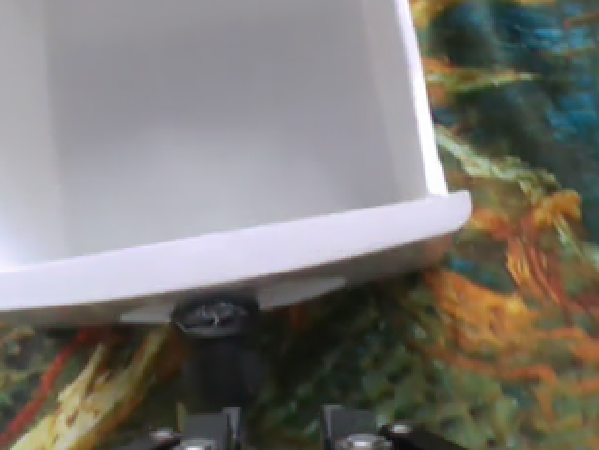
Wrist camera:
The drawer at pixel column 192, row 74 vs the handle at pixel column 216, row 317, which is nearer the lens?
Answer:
handle
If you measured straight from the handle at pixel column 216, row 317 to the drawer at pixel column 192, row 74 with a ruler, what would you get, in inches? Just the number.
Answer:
5.4
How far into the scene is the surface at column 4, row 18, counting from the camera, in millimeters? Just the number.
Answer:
341
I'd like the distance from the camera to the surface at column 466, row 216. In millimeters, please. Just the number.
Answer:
269
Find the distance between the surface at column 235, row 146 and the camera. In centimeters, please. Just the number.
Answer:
36.8
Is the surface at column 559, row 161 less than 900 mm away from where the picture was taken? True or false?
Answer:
true
